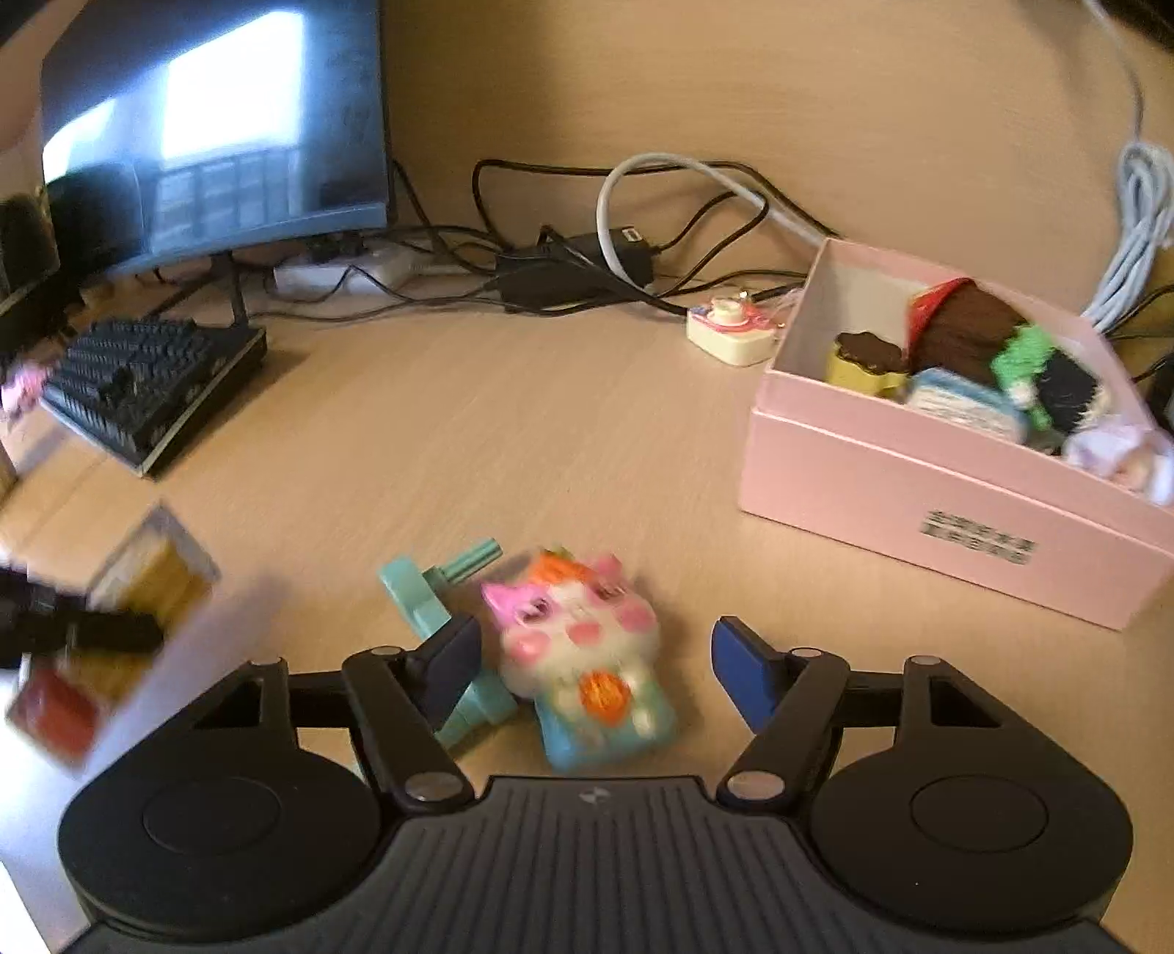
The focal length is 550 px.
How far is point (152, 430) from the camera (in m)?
0.268
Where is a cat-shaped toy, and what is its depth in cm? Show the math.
Position in the image: (580, 641)
Edges: (500, 674), (658, 637)
Size in pixels = √((658 − 500)² + (674 − 637)²) = 162 px
Real size ≈ 4.7 cm
Depth = focal length × real size / size in pixels = 550 × 4.7 / 162 = 16.0 cm
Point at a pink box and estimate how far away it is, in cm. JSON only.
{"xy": [878, 475], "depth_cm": 18.3}
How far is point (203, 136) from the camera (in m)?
0.292
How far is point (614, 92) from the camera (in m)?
0.316
